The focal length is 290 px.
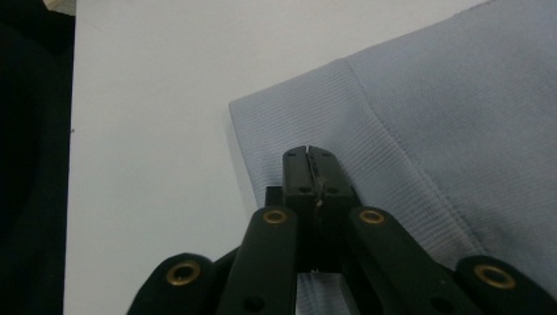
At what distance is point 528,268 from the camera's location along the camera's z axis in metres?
0.080

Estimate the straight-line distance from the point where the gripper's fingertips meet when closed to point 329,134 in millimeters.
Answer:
20

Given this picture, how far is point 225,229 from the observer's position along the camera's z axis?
121 mm

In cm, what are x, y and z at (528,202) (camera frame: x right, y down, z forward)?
(7.5, 1.4, 8.5)

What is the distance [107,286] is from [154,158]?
0.193 ft

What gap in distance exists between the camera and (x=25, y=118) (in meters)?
0.168

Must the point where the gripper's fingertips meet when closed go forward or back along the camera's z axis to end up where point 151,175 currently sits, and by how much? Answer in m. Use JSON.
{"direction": "forward", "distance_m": 0.024}

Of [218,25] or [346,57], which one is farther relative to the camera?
[218,25]

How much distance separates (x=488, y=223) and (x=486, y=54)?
71 mm

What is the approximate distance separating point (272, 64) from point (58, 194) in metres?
0.133

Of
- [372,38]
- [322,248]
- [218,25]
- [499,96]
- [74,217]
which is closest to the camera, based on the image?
[322,248]

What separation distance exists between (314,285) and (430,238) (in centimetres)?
3.8

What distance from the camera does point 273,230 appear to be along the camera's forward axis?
6.7cm

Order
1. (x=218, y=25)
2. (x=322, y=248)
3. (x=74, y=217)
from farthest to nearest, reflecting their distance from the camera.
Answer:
(x=218, y=25) → (x=74, y=217) → (x=322, y=248)

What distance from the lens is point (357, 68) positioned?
0.428 ft

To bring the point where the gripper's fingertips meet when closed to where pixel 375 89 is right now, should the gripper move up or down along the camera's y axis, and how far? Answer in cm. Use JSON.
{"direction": "up", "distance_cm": 3.5}

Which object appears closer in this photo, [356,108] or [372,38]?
[356,108]

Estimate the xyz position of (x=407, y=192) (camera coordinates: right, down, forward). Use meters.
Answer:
(0.042, 0.011, 0.092)

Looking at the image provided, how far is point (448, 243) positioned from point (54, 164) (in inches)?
7.41

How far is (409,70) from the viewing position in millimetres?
122

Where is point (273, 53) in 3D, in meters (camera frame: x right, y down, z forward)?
(-0.002, -0.059, 0.161)

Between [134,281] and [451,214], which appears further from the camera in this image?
[134,281]

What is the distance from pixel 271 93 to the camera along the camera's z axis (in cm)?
13.5

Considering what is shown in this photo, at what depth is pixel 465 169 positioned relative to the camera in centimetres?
9.2

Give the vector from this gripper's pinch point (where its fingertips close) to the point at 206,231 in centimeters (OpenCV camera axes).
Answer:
(-3.9, 2.5, 0.9)

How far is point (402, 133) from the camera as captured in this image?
0.101 m

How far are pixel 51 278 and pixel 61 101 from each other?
0.100 m
